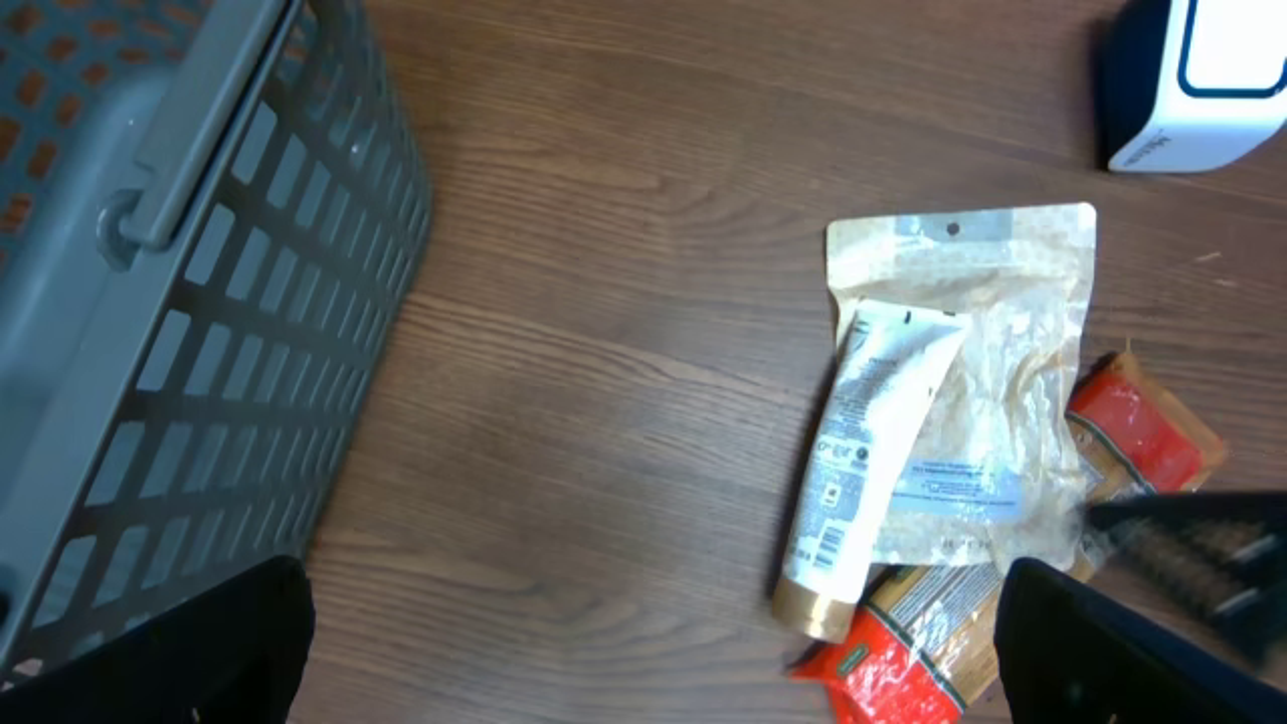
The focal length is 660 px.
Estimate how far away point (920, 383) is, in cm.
39.3
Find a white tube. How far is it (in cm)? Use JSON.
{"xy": [905, 340], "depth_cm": 40.7}
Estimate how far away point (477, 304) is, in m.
0.45
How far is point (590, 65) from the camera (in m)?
0.47
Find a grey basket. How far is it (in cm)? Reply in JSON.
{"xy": [216, 182], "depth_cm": 18.5}
